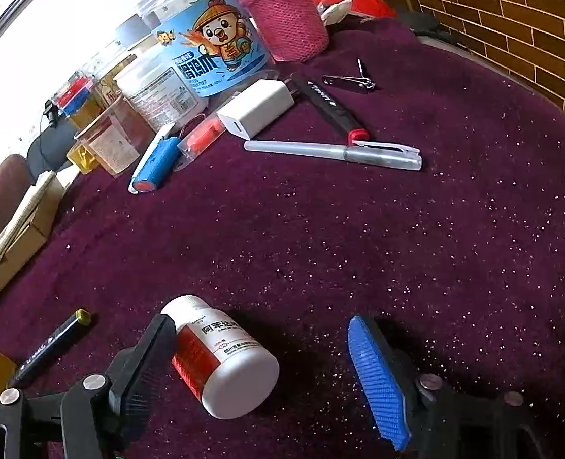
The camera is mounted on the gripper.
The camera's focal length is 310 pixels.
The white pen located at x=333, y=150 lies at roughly 18.9 centimetres from the camera.
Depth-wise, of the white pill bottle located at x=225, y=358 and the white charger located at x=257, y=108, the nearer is the white pill bottle.
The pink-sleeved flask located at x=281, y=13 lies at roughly 27.5 centimetres from the camera.
